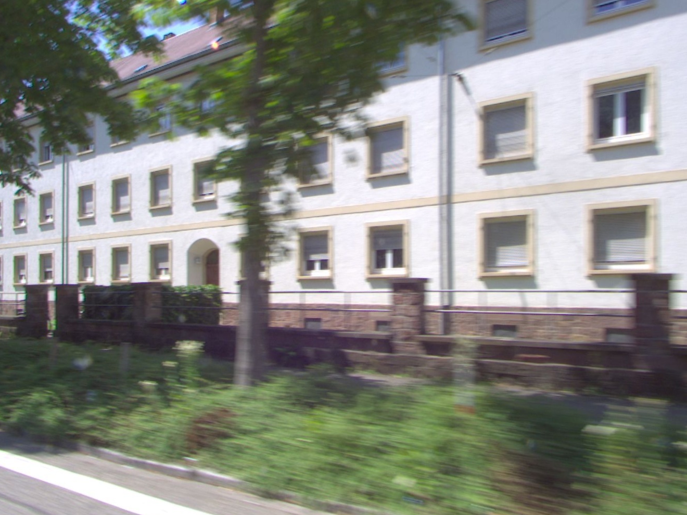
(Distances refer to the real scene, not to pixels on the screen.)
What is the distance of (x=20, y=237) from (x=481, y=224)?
25.6 metres

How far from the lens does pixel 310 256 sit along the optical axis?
1751cm

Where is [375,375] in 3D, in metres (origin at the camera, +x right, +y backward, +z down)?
(0.55, -8.67, 1.95)

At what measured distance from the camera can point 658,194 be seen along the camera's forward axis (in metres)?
12.0

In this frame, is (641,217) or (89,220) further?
(89,220)

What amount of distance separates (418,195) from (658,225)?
243 inches

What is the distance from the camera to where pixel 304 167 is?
5210mm

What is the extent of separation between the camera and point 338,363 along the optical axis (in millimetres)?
9222

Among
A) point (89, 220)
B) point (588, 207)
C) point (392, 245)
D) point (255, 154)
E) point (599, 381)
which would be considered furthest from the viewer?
point (89, 220)

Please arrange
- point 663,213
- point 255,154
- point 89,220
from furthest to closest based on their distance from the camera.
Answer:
1. point 89,220
2. point 663,213
3. point 255,154

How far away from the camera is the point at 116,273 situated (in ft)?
76.7

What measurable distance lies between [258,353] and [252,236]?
120 cm

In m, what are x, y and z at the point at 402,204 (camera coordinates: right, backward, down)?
(1.77, -15.54, -1.54)

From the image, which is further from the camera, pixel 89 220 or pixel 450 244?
pixel 89 220

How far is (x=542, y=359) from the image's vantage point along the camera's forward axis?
738 centimetres

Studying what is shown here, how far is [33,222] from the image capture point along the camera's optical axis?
27325 millimetres

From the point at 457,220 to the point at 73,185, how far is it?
19.9m

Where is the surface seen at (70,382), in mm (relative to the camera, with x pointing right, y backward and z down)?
(-3017, -5552, 1328)

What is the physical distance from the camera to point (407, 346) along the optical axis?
8583 mm

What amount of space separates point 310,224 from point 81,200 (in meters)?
14.1

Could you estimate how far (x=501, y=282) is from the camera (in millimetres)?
13807

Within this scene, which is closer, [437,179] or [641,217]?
[641,217]

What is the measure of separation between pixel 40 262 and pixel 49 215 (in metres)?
2.40
